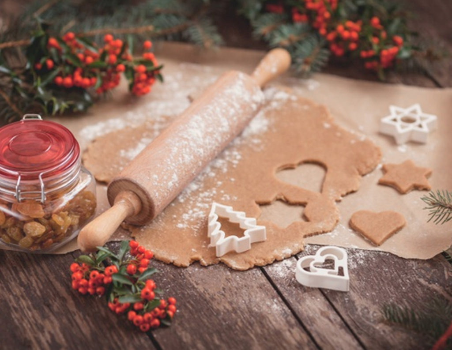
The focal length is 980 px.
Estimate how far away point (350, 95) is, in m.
1.178
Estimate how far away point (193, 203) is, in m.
1.006
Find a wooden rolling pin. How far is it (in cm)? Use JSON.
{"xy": [182, 149], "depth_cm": 99.8}
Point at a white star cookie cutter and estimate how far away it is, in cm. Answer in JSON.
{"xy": [408, 124], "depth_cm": 110.6}
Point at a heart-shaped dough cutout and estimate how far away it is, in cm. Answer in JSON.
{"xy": [377, 224], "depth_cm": 98.2}
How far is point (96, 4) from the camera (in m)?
1.300
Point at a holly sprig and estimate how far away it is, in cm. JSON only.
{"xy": [124, 284], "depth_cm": 89.9}
